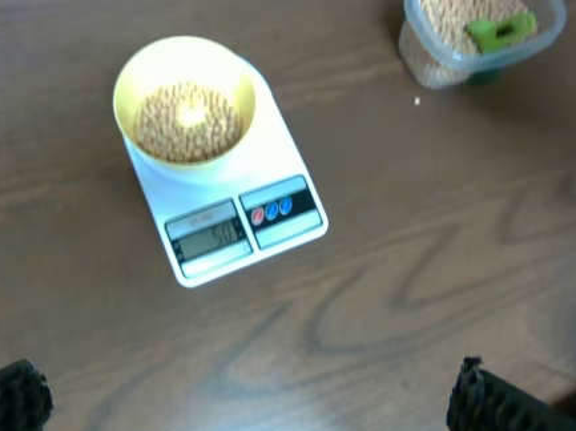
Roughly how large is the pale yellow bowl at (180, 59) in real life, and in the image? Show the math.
True size ≈ 11.9 cm
Edges: (113, 103), (254, 103)
Apparent size = 254 - 113 = 141 px
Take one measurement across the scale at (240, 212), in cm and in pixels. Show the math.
True size ≈ 15.0 cm
Edges: (148, 201), (293, 142)
Apparent size = sqrt((293 - 148)^2 + (201 - 142)^2) = 157 px
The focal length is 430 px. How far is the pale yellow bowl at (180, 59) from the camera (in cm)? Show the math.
Distance from the camera = focal length * true size / apparent size = 430 * 11.9 / 141 = 36.3 cm
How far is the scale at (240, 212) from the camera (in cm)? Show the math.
Distance from the camera = focal length * true size / apparent size = 430 * 15.0 / 157 = 41.1 cm
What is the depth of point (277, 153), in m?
0.42
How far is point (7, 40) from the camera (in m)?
0.44
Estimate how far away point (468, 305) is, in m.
0.42
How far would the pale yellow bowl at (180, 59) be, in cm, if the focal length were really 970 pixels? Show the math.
Distance from the camera = focal length * true size / apparent size = 970 * 11.9 / 141 = 81.9 cm
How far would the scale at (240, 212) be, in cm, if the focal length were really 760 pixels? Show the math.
Distance from the camera = focal length * true size / apparent size = 760 * 15.0 / 157 = 72.6 cm
